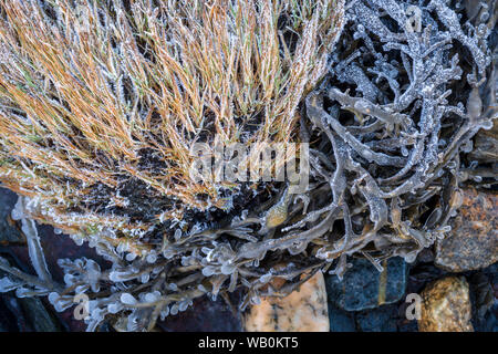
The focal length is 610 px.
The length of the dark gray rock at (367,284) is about 2.7 inches.
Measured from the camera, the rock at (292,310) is 19.4 inches away.
